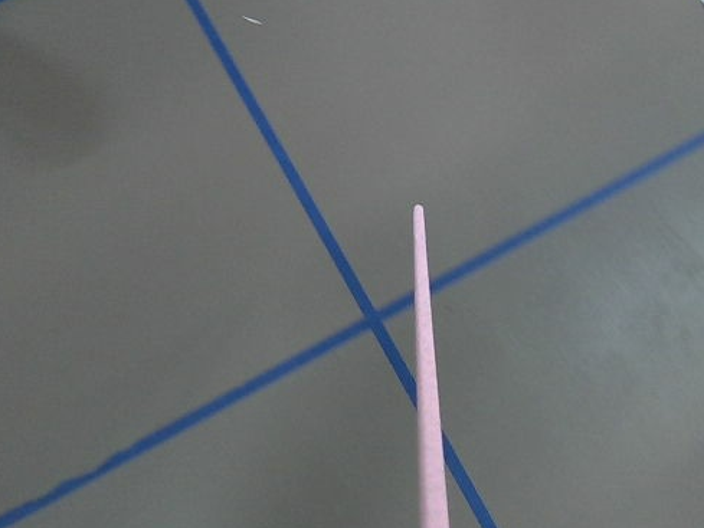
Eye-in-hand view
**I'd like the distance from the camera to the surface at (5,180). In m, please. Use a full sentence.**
The camera's distance to the surface at (5,180) comes out to 0.547 m.

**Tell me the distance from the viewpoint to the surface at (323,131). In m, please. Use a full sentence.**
The distance between the lens and the surface at (323,131) is 0.554 m.

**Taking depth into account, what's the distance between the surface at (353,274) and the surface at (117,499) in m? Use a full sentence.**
Taking depth into account, the surface at (353,274) and the surface at (117,499) are 0.240 m apart.

